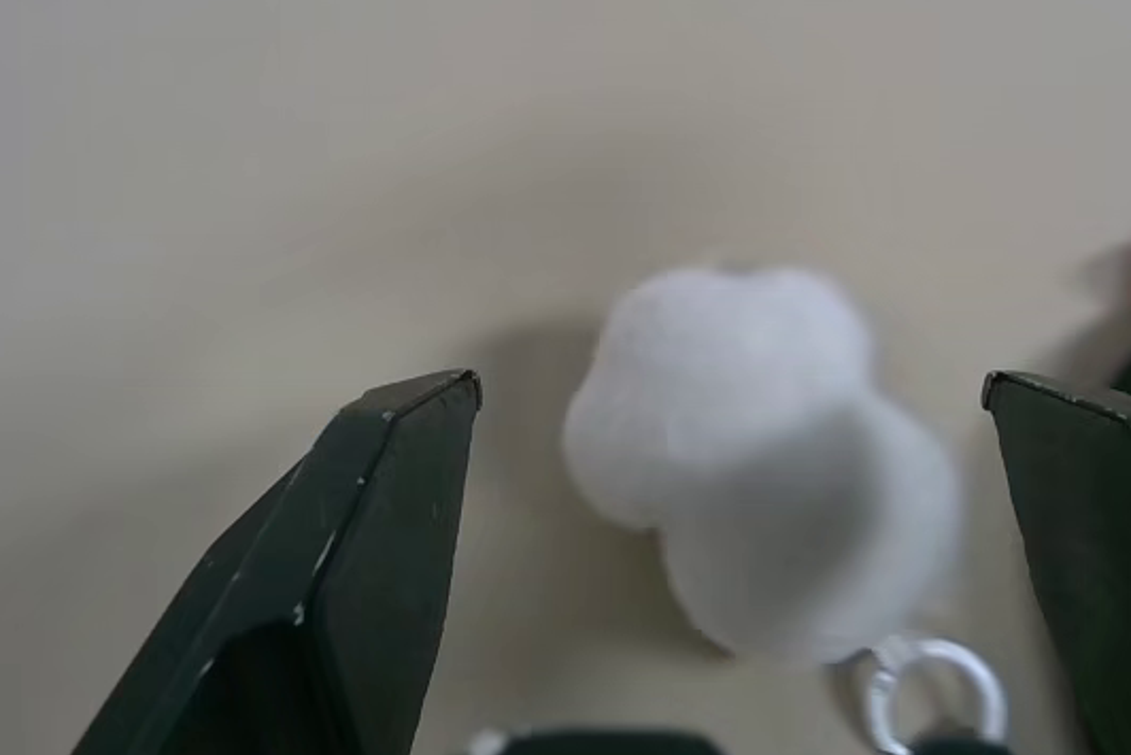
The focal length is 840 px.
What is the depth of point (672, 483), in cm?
11.9
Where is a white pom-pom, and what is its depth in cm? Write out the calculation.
Position in the image: (766, 454)
Edges: (626, 296), (906, 616)
Apparent size = sqrt((906 - 626)^2 + (616 - 296)^2) = 425 px
Actual size ≈ 6.1 cm
Depth = focal length * actual size / apparent size = 840 * 6.1 / 425 = 12.1 cm
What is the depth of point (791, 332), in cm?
12.4
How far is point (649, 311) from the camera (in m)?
0.12
